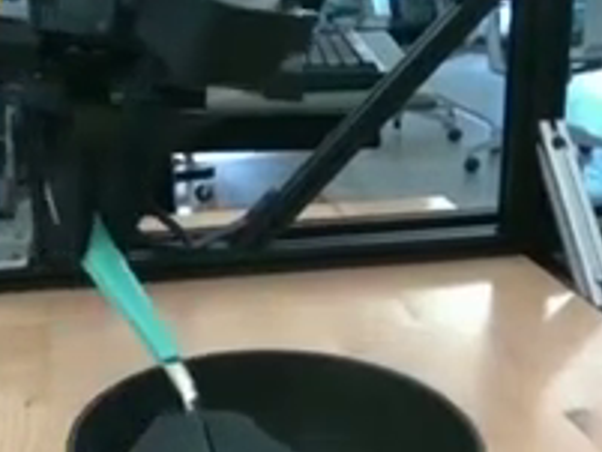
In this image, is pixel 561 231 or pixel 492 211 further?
pixel 492 211

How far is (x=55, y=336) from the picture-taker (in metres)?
0.644

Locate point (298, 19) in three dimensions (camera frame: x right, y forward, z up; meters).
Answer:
(-0.003, 0.378, 0.078)

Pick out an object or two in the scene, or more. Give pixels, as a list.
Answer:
- bowl (351, 429)

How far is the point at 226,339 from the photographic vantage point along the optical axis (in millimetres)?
644

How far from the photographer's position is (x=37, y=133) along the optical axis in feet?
1.364

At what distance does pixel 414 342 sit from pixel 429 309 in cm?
6.2

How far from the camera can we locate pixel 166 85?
1.307ft

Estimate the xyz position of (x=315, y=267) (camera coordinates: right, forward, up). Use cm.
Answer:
(0.9, 77.5, -3.3)

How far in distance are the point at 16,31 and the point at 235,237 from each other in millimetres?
425

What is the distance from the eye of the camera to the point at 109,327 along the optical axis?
0.663m

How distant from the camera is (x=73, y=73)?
1.264 ft

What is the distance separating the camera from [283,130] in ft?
3.615

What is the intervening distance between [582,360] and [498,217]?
0.711 feet

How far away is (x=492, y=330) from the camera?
2.186 ft

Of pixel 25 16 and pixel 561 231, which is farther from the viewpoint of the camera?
pixel 561 231

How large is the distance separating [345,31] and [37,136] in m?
1.067
